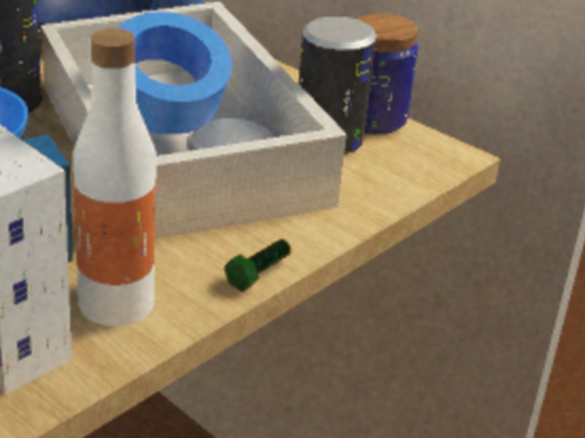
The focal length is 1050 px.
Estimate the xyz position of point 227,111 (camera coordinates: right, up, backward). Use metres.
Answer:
(-0.065, 0.111, -1.096)

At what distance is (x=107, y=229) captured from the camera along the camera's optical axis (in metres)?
0.759

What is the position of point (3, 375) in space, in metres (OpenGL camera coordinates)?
(-0.200, -0.112, -0.728)

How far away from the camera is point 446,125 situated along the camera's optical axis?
1.333 meters

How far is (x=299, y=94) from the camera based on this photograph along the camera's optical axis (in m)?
0.984

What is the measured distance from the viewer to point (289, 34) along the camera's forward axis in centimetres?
144.2

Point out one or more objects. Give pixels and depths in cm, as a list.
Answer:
- jar (391, 73): 103.9 cm
- bolt (259, 261): 86.6 cm

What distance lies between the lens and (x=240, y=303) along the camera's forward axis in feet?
2.784

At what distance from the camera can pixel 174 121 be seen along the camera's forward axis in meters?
0.963

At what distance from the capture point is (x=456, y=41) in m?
1.273

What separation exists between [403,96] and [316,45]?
12.6 centimetres

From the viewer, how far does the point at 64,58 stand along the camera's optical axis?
1014mm
